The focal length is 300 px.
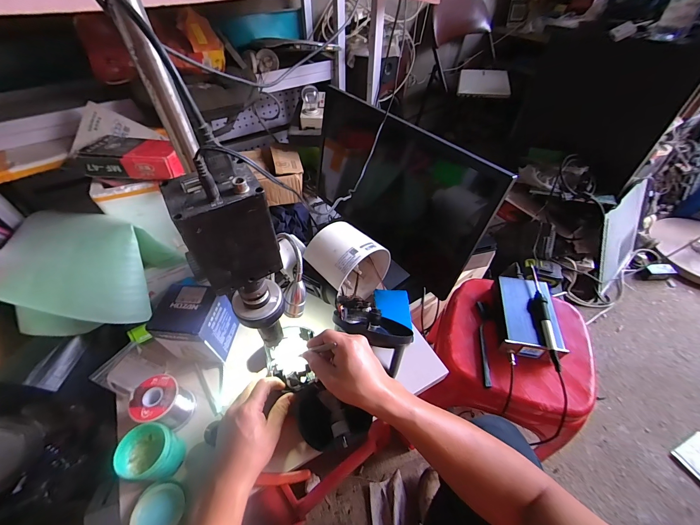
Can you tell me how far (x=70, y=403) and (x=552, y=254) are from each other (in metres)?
1.458

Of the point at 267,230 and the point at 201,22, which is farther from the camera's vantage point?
the point at 201,22

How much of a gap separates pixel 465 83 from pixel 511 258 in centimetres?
122.6

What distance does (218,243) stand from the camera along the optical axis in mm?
225

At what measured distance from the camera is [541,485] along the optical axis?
0.340 meters

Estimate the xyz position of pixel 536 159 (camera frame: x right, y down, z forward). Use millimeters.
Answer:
(692, -383, 1096)

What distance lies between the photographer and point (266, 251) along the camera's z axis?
25.9cm

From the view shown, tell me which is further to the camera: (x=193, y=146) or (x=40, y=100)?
(x=40, y=100)

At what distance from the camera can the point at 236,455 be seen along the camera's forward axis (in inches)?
14.29

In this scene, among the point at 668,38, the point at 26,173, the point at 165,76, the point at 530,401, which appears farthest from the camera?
the point at 668,38

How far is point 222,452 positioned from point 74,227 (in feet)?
2.260

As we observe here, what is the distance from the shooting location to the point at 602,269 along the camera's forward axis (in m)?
1.064

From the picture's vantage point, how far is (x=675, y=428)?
0.816 m

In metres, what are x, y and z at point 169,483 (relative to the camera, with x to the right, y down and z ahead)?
(-0.242, 0.296, 0.396)

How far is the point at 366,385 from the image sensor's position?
1.194ft

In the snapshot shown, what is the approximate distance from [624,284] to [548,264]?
393 mm

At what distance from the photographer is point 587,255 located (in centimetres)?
102.2

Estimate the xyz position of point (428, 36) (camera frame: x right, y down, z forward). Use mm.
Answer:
(392, -1122, 1470)

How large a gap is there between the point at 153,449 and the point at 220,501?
14.0 cm

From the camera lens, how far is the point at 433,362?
0.519 meters

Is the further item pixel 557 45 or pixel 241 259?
pixel 557 45

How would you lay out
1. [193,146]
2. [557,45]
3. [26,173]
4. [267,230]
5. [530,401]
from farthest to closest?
1. [557,45]
2. [26,173]
3. [530,401]
4. [193,146]
5. [267,230]

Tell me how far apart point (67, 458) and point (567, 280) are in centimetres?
150.1
